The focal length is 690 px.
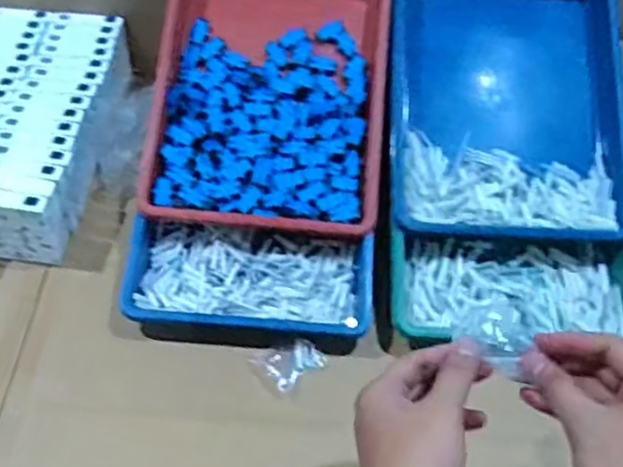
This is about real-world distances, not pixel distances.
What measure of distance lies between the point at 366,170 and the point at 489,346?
0.818 feet

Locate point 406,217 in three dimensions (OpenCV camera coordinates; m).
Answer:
(0.094, -0.015, 0.696)

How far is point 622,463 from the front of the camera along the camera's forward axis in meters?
0.41

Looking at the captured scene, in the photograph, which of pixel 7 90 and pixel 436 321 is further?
pixel 7 90

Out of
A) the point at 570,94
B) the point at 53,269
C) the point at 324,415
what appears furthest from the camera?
the point at 570,94

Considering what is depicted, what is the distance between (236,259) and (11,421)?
0.26m

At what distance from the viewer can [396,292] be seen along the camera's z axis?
673 millimetres

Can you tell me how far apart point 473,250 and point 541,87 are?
0.20 meters

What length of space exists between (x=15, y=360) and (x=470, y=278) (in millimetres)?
450

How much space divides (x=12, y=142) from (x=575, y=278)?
1.936 ft

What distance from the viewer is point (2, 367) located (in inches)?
25.13

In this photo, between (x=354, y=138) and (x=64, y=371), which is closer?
(x=64, y=371)

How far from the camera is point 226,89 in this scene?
0.74 meters

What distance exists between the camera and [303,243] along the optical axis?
0.72m

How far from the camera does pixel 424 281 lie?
69.3 cm

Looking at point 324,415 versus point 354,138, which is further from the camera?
point 354,138

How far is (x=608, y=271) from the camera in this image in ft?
2.34

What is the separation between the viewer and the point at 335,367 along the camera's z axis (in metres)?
0.64

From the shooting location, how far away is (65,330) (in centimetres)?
66.2

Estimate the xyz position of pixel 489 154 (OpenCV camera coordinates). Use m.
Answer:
(0.186, -0.083, 0.745)

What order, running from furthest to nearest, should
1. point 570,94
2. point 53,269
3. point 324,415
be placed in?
point 570,94 > point 53,269 > point 324,415

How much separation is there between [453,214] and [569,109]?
0.624 feet

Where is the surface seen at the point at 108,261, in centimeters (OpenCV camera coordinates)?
(-21.4, 3.0, 72.2)
